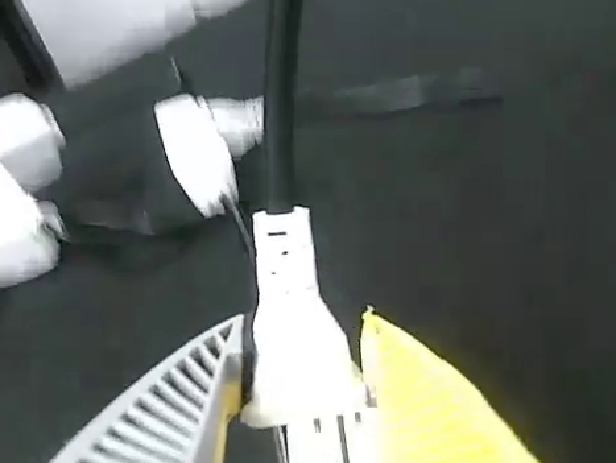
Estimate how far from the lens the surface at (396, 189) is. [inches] 11.0 inches
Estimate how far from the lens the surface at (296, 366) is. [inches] 4.6 inches
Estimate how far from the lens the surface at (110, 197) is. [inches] 12.6 inches
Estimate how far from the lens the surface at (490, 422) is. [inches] 3.7 inches
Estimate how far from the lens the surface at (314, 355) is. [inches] 4.6 inches
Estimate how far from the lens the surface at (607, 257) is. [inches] 9.1 inches
